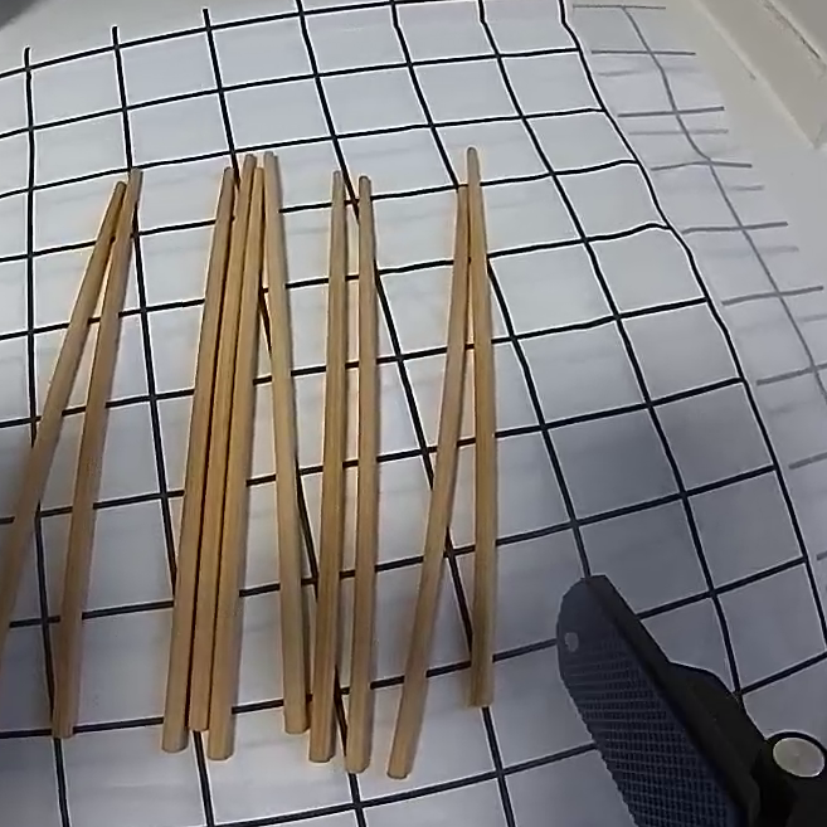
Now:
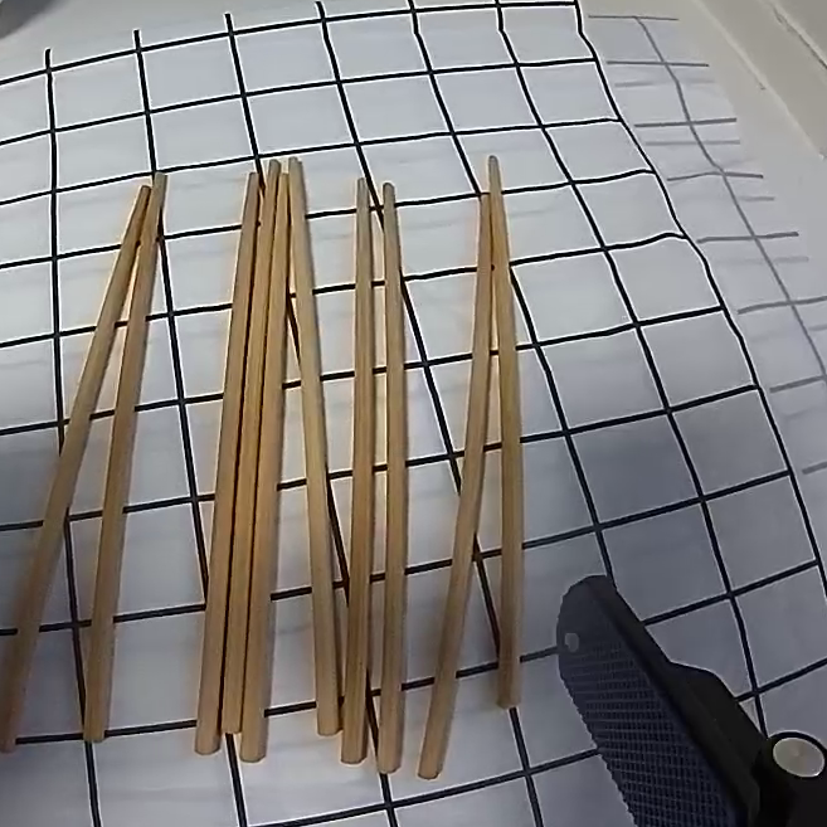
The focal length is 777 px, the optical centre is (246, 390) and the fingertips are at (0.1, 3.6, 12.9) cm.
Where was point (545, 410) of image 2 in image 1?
[521, 405]
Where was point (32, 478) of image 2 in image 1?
[3, 475]
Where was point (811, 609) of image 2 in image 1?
[798, 607]
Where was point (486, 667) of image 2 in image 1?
[458, 666]
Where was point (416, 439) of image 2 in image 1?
[388, 434]
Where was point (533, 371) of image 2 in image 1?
[509, 365]
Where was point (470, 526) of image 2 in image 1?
[442, 522]
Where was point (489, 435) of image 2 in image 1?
[463, 430]
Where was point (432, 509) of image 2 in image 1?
[403, 505]
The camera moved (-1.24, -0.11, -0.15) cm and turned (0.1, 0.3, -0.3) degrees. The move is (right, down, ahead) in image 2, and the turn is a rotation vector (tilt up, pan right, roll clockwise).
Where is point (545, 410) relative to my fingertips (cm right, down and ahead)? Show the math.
Same point in image 1: (521, 405)
Lens distortion: too large to triangulate
Estimated depth ≈ 28.0 cm
Right of the camera ≈ 11.4 cm
Down from the camera ≈ 0.8 cm
Offset = (right, down, depth) - fingertips = (11.4, 0.8, 28.0) - (0.1, 3.6, 12.9) = (11.3, -2.8, 15.1) cm
Between the fingers? no
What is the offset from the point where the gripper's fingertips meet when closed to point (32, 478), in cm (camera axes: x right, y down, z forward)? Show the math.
Same point in image 1: (3, 475)
Lens distortion: too large to triangulate
Estimated depth ≈ 28.0 cm
Right of the camera ≈ -8.0 cm
Down from the camera ≈ 3.3 cm
Offset = (right, down, depth) - fingertips = (-8.0, 3.3, 28.0) - (0.1, 3.6, 12.9) = (-8.1, -0.3, 15.1) cm
Between the fingers? no
